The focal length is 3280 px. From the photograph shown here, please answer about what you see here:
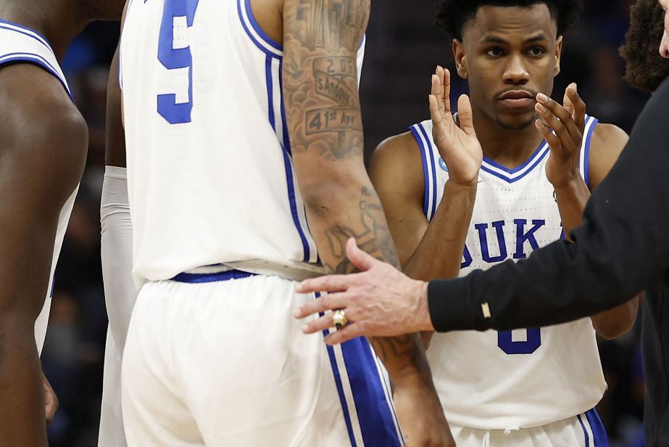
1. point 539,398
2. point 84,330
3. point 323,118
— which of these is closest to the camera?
point 323,118

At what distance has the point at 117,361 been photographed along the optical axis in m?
8.91

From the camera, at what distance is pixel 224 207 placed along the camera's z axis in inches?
272

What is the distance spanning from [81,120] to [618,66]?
19.6m

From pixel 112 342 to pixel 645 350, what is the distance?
212 centimetres

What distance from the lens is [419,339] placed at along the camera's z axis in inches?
269

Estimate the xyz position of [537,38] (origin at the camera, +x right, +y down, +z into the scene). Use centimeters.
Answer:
(61, -55, 984)

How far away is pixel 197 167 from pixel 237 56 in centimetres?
25

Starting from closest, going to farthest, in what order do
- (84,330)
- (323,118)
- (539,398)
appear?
1. (323,118)
2. (539,398)
3. (84,330)

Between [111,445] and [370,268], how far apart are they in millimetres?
2141

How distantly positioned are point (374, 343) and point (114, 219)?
7.90ft

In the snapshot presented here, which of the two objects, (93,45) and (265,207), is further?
(93,45)

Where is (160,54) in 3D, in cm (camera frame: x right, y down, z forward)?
(-38, -37, 713)

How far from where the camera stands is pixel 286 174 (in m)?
6.94

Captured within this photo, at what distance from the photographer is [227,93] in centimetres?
692

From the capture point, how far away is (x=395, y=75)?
2958 cm

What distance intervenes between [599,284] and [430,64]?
2289 centimetres

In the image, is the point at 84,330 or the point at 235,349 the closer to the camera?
the point at 235,349

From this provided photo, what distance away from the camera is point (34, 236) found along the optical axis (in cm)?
749

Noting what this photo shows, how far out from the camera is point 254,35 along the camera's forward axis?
692 cm

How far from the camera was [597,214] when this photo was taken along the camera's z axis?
270 inches

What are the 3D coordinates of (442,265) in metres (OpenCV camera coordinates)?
(0.29, 0.11, 8.76)

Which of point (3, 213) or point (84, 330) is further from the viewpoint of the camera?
point (84, 330)
